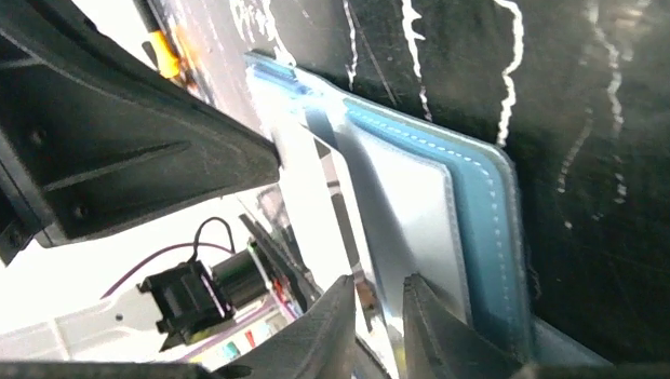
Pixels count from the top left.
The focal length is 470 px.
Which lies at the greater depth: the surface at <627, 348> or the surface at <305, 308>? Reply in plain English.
The surface at <305, 308> is farther.
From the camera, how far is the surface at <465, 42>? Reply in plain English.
That's 3.1 in.
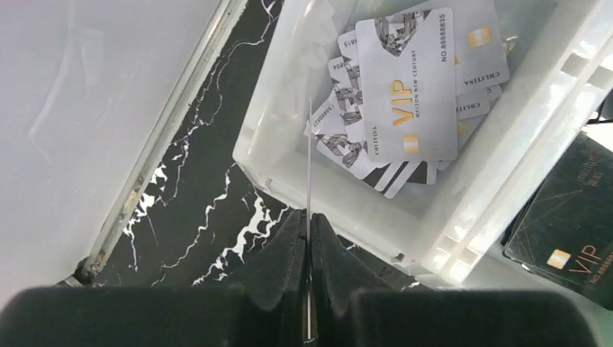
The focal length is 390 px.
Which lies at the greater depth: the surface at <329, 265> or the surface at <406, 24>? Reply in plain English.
The surface at <406, 24> is farther.
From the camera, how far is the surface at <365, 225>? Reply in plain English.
That's 9.1 in.
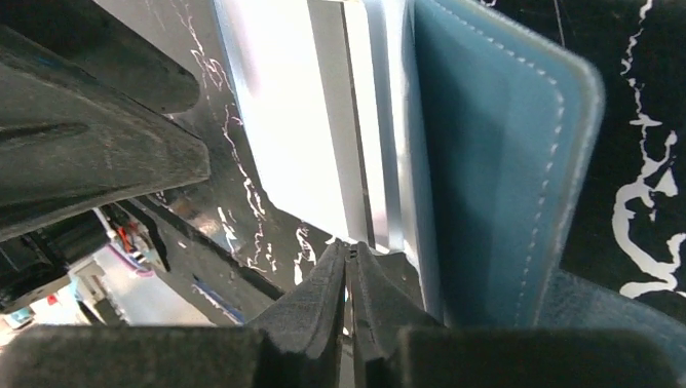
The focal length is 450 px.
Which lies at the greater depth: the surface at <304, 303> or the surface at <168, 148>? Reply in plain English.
The surface at <168, 148> is farther.
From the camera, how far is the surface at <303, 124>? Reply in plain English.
That's 5.7 in.
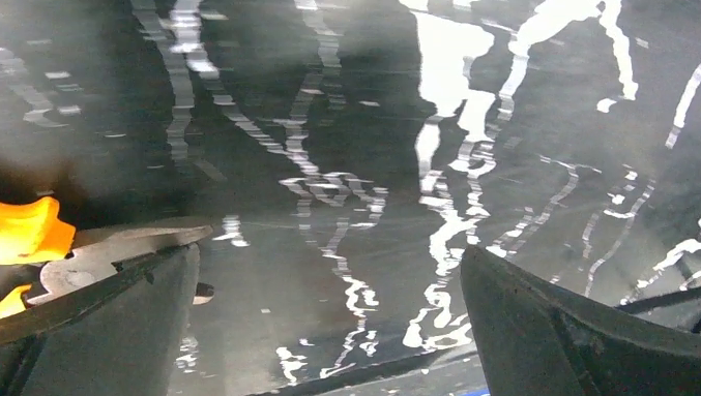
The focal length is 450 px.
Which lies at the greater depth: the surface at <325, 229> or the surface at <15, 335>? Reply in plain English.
The surface at <325, 229> is farther.
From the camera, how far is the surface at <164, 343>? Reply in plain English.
That's 4.8 in.
